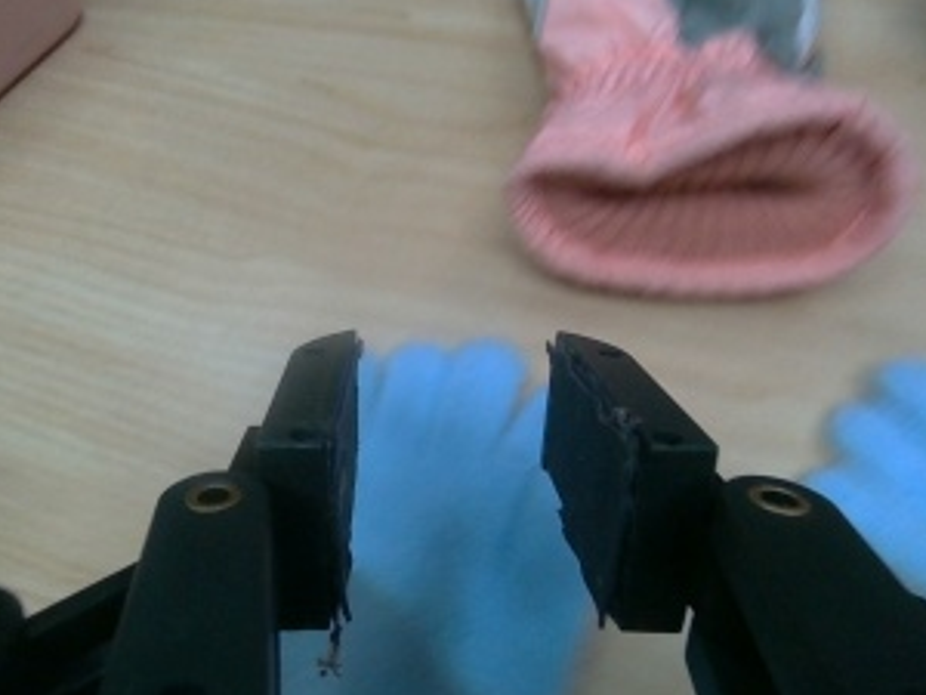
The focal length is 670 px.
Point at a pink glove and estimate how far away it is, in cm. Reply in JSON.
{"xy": [714, 180], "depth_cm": 17.3}
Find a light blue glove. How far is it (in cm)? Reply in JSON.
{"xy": [464, 631], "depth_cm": 13.9}
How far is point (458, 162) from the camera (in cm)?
24.0
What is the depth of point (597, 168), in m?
0.171
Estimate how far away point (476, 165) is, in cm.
23.8
